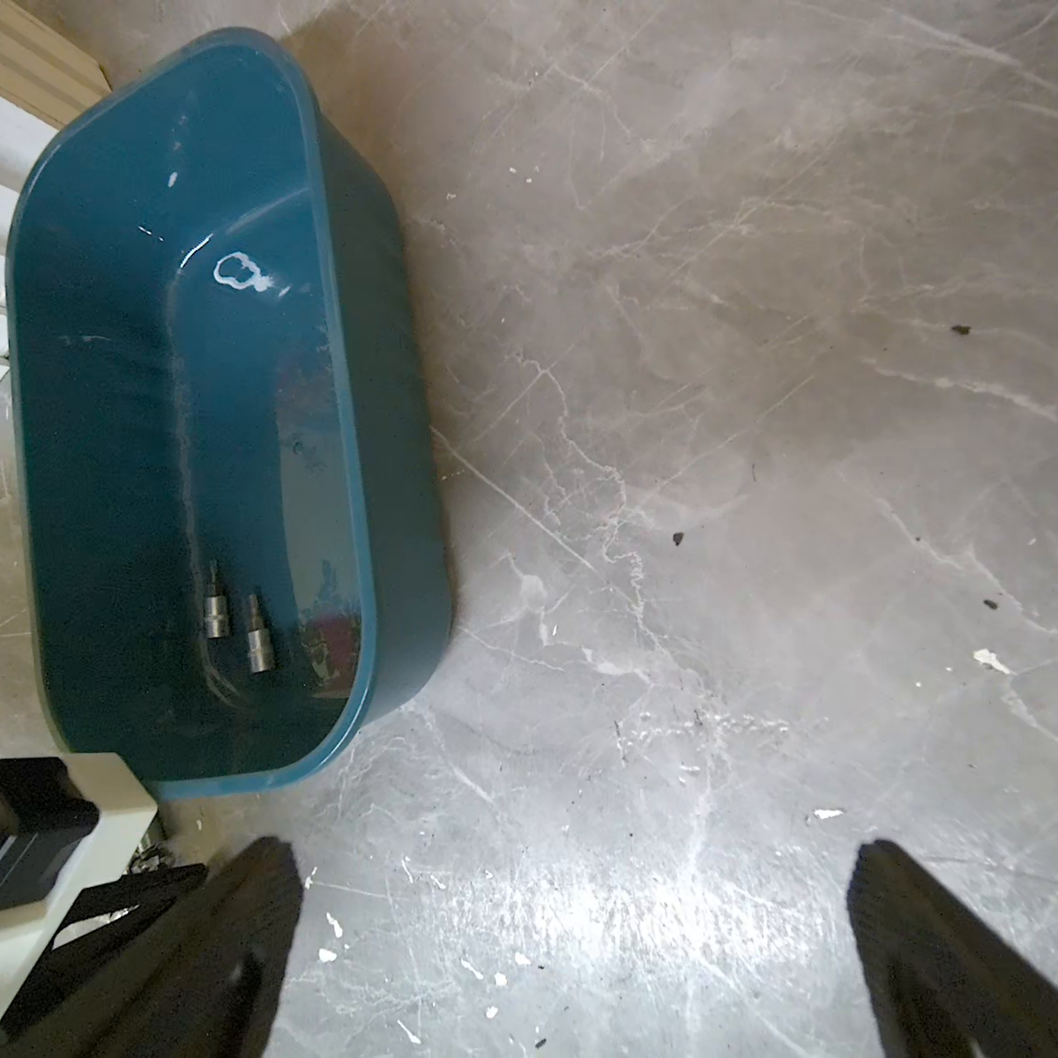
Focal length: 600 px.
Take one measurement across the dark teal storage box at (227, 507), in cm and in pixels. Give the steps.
True span ≈ 24.6 cm
Edge pixels: (170, 57), (264, 788)
Apparent span = √((264 - 170)² + (788 - 57)²) = 737 px
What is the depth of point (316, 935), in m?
0.268
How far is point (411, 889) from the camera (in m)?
0.252
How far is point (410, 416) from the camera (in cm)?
23.4
